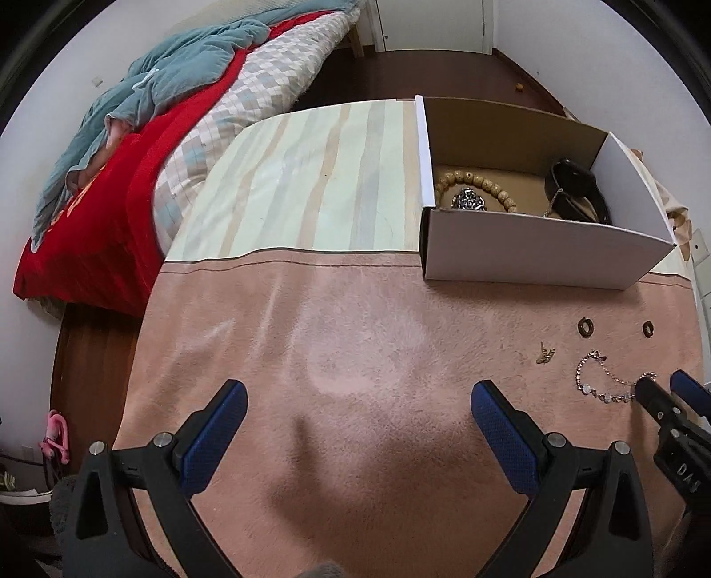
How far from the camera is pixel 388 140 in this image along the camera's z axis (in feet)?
0.765

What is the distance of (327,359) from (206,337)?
9.8 cm

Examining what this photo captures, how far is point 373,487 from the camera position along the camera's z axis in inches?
5.02

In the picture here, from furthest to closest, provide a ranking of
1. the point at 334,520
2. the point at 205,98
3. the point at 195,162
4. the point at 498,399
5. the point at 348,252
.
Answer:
the point at 205,98 > the point at 195,162 > the point at 348,252 > the point at 334,520 > the point at 498,399

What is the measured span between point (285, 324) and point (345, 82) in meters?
1.652

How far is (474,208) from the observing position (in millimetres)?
179

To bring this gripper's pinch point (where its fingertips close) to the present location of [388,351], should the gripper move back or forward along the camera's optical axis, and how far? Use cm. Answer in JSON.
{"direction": "forward", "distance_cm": 2.7}

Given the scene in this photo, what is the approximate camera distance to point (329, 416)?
148mm

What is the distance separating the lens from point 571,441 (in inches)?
4.44

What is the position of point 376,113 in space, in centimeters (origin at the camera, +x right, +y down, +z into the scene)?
(2.1, -21.7, 25.9)

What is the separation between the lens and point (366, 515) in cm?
12.1

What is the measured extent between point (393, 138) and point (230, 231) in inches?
7.07

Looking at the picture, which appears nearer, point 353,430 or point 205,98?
point 353,430

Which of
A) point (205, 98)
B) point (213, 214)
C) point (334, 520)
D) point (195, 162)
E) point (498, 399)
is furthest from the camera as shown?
point (205, 98)

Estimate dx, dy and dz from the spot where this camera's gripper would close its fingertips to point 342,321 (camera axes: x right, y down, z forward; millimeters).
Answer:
(-10, -22, 39)

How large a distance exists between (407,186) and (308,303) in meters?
0.123

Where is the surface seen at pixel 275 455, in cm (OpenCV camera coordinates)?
(-5.1, 9.4, 14.3)

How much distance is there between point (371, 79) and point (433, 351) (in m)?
1.647

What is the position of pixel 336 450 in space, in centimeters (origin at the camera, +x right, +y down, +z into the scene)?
(-1.3, 8.5, 14.0)

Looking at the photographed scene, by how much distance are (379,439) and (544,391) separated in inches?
4.06

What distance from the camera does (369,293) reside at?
0.571 feet

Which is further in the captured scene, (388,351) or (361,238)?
(361,238)

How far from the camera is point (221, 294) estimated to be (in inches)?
7.64

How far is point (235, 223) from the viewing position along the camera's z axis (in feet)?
0.728

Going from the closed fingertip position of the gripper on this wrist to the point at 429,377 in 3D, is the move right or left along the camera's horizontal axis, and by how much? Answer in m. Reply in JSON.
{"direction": "right", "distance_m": 0.041}

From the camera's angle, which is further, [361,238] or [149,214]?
[149,214]

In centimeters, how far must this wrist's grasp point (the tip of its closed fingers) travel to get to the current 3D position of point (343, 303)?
5.6
